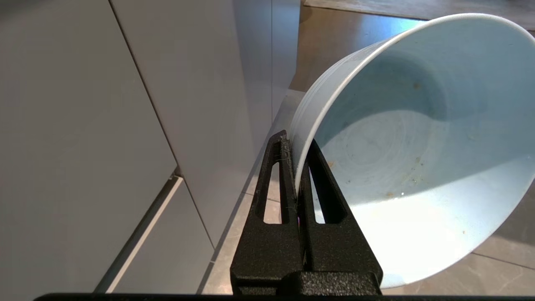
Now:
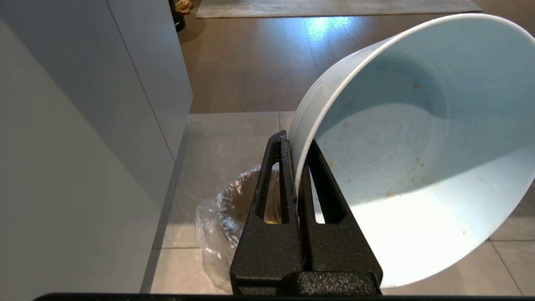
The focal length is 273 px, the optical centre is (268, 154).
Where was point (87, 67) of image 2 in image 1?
[252, 18]
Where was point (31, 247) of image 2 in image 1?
[199, 139]
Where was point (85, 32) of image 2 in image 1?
out of view
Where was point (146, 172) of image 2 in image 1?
[257, 122]
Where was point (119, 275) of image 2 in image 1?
[225, 194]
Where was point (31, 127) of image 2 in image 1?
[219, 51]
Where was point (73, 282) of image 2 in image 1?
[207, 180]
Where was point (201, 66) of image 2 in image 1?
[303, 49]
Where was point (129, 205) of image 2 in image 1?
[243, 142]
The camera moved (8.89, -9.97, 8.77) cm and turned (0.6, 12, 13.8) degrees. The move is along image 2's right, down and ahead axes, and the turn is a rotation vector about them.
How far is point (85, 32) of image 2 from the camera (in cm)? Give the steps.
Same point in image 1: out of view, so can't triangulate
Depth by eye ≈ 44.7 cm
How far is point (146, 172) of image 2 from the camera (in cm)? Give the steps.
Same point in image 1: (257, 122)
Lens distortion: small
With the camera's turn undone = (257, 122) rotated by (-0.6, -12, -13.8) degrees = (192, 135)
Parallax in x = 192 - 146 = 46 px
Pixels from centre = 192 - 268 = -76 px
Depth = (focal length × move right - pixels from centre × move ahead) / parallax = (273 × 8.89 - (-76) × 8.77) / 46 = (2426.97 - (-666.52)) / 46 = 3093.49 / 46 = 67.2 cm
